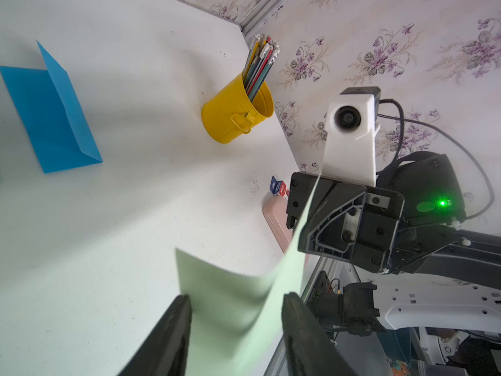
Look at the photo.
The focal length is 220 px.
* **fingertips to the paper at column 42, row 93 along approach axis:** 20.8 cm
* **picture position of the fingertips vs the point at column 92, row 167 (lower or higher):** lower
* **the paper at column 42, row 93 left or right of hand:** left
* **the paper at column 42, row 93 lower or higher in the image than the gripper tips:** higher
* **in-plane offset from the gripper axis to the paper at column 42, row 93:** left: 23.2 cm, up: 6.0 cm
